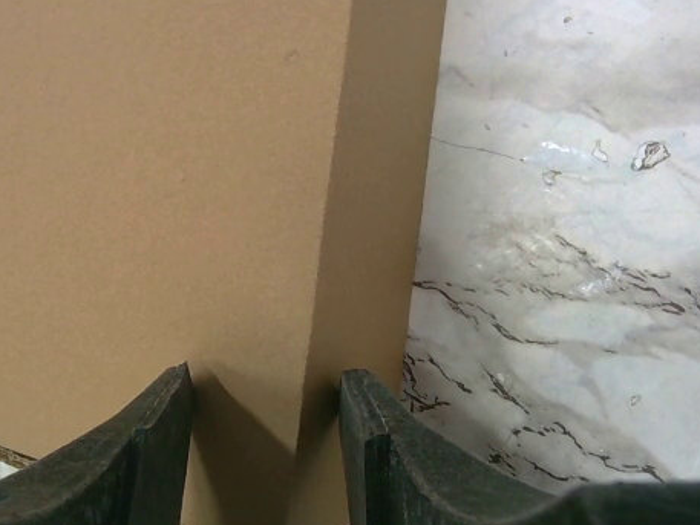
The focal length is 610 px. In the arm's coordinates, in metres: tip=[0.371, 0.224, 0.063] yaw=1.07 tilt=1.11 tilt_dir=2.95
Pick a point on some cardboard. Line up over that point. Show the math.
Cardboard: pixel (167, 147)
Where the gripper would land: (267, 378)
Error right in the picture ≈ -0.026 m
Error up in the picture ≈ 0.061 m
Picture right, in the arm's axes = (cos(yaw), sin(yaw)) = (cos(1.07), sin(1.07)) = (0.480, 0.877)
Picture up, in the arm's axes = (-sin(yaw), cos(yaw)) = (-0.877, 0.480)
Move = error right × picture right + error up × picture up = -0.026 × (0.480, 0.877) + 0.061 × (-0.877, 0.480) = (-0.066, 0.006) m
New position = tip + move = (0.371, 0.224) + (-0.066, 0.006) = (0.305, 0.230) m
Length of the move = √((-0.066)² + 0.006²) = 0.066 m
Lined up before moving (within 0.02 m)? 0.066 ≥ 0.02, so no
